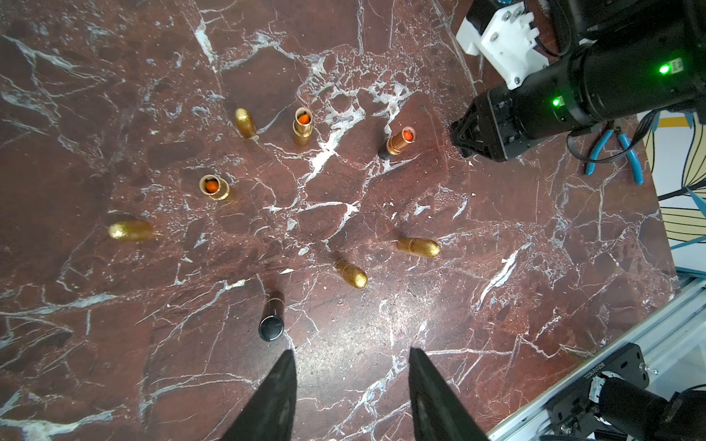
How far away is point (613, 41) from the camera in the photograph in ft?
0.556

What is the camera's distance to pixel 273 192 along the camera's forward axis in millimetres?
278

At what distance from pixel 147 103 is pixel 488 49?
0.342m

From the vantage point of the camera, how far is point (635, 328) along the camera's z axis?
0.418 m

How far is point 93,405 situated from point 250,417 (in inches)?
11.76

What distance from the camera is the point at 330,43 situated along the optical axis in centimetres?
29.8

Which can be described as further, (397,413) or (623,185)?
(623,185)

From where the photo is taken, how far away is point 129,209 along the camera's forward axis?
9.56 inches

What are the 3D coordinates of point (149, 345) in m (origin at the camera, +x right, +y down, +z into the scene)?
(-0.202, 0.117, 0.244)

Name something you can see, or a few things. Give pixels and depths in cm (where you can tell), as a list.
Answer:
- closed black lipstick (273, 316)
- uncapped lipstick (399, 144): 25.8 cm

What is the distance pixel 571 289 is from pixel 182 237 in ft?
1.778

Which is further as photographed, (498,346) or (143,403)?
(498,346)

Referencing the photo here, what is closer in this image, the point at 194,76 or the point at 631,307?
the point at 194,76

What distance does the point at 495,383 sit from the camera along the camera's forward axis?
1.134 ft

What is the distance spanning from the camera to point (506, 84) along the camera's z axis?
0.236 meters

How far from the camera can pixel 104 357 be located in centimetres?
23.5

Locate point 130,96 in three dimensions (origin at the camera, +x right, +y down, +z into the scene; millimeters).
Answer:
(-221, -115, 245)

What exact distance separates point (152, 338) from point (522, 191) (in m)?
0.491
